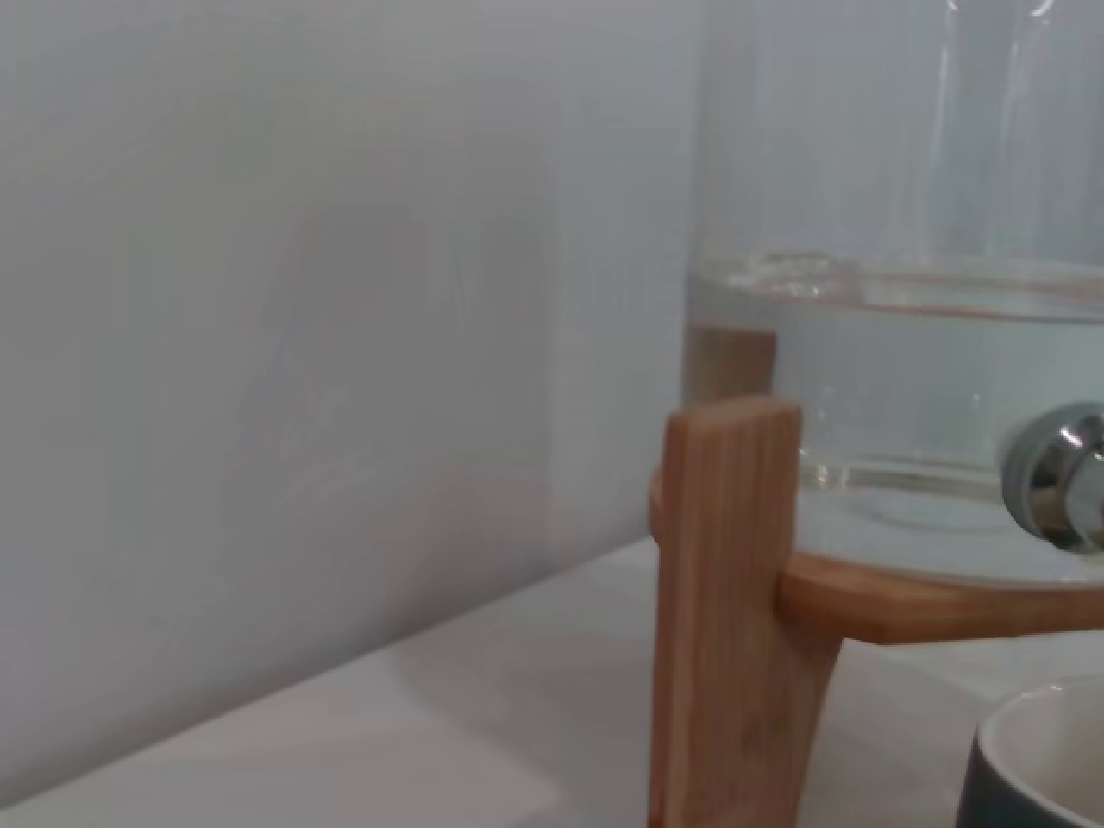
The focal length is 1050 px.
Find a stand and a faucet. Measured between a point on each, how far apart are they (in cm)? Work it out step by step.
Stand: at (723, 606), depth ≈ 24.4 cm
Faucet: at (1065, 475), depth ≈ 22.8 cm
Difference in the image plane ≈ 7.7 cm
Depth difference = 24.4 - 22.8 = 1.6 cm
Total distance = sqrt(difference in the image plane^2 + depth difference^2) = sqrt(7.7^2 + 1.6^2) = 7.9 cm
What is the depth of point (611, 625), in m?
0.449
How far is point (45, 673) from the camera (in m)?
0.338
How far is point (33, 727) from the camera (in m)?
0.339
